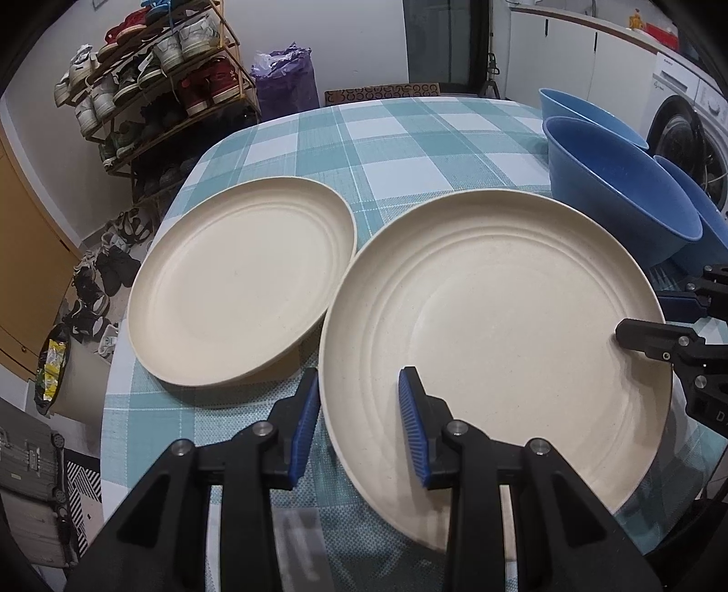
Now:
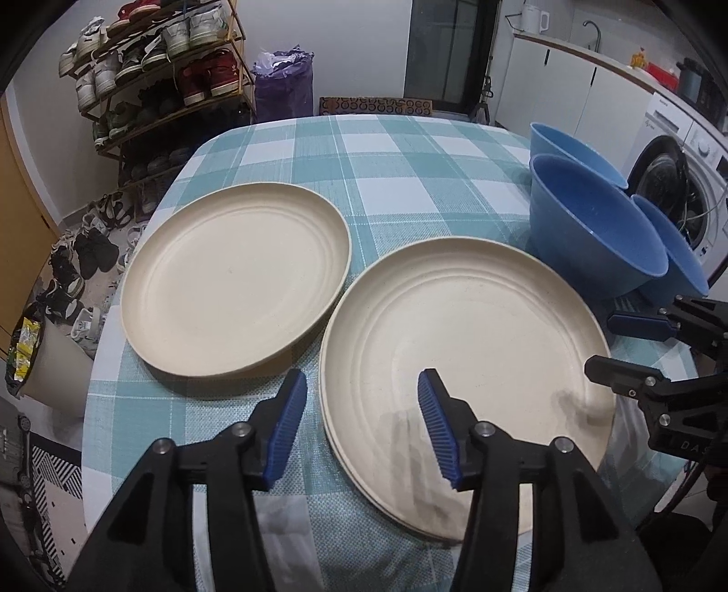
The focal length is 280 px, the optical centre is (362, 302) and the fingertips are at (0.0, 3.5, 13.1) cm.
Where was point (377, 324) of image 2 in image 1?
[387, 306]
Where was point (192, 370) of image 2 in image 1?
[199, 378]
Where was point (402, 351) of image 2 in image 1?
[419, 336]
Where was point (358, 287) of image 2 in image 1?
[359, 265]
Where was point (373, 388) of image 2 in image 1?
[385, 383]
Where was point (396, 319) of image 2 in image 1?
[408, 298]
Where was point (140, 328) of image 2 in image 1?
[148, 340]
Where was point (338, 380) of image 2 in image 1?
[343, 378]
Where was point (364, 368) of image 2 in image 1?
[375, 365]
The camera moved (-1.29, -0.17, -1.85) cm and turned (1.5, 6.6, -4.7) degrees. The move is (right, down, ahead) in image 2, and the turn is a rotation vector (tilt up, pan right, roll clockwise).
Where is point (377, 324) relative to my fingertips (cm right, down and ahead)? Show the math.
Match in image 1: (387, 306)
Lens distortion: small
Without the rotation = (387, 306) rotated by (-1.5, -6.6, 4.7) degrees = (354, 314)
Shift in x = 354 − 377 = -23 px
Pixels from centre = 354 − 362 = -8 px
Depth = (focal length × move right − pixels from centre × move ahead) / shift = (280 × (-1.29) − (-8) × (-1.85)) / (-23) = (-361.2 − 14.8) / (-23) = -376 / (-23) = 16.3 cm
Right of the camera = (x − centre x) × depth / focal length = (377 − 362) × 16.3 / 280 = 0.9 cm
Down from the camera = (y − centre y) × depth / focal length = (324 − 302) × 16.3 / 280 = 1.3 cm
From the fingertips = (right, down, depth) − fingertips = (0.9, 1.3, 16.3) − (0.0, 3.5, 13.1) = (0.9, -2.2, 3.2) cm
If I closed now, would that point be between the fingertips? no
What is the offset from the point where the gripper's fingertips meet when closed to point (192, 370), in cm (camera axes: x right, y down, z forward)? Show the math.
Match in image 1: (199, 378)
Lens distortion: large, but it mostly cancels out here
Without the rotation = (199, 378) rotated by (-1.5, -6.6, 4.7) degrees = (144, 376)
Shift in x = 144 − 192 = -48 px
Pixels from centre = 144 − 362 = -218 px
Depth = (focal length × move right − pixels from centre × move ahead) / shift = (280 × (-1.29) − (-218) × (-1.85)) / (-48) = (-361.2 − 403.3) / (-48) = -764.5 / (-48) = 15.9 cm
Right of the camera ≈ -11.4 cm
Down from the camera ≈ 4.6 cm
From the fingertips = (right, down, depth) − fingertips = (-11.4, 4.6, 15.9) − (0.0, 3.5, 13.1) = (-11.4, 1.1, 2.8) cm
If I closed now, would that point be between the fingertips? no
